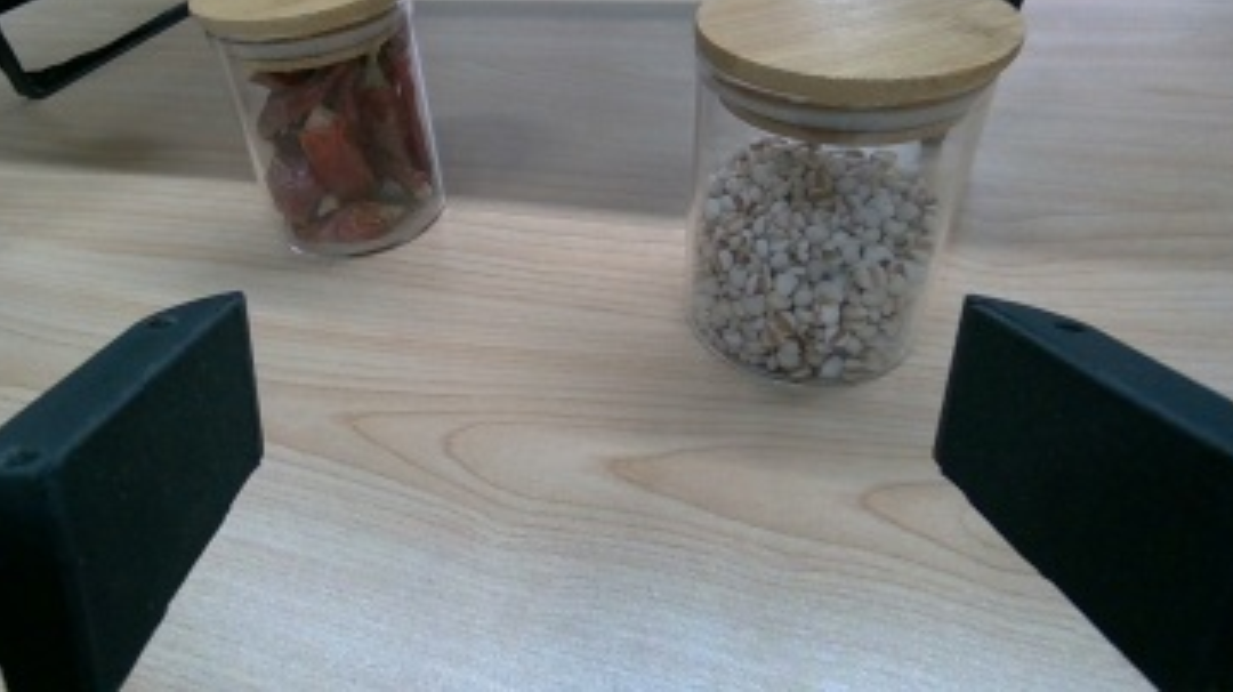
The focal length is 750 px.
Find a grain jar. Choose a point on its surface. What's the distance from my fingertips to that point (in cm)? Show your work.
Where the fingertips would meet: at (588, 325), depth ≈ 11.2 cm
Grain jar: at (830, 193), depth ≈ 16.8 cm
Ahead = object depth - fingertip depth = 16.8 - 11.2 = 5.6 cm
Right of the fingertips ≈ 5.9 cm
Down from the fingertips ≈ -2.6 cm
Straight-line distance = sqrt(ahead^2 + right^2 + down^2) = sqrt(5.6^2 + 5.9^2 + (-2.6)^2) = 8.5 cm
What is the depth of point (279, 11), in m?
0.216
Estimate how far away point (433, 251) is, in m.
0.263
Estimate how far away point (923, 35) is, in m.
0.160
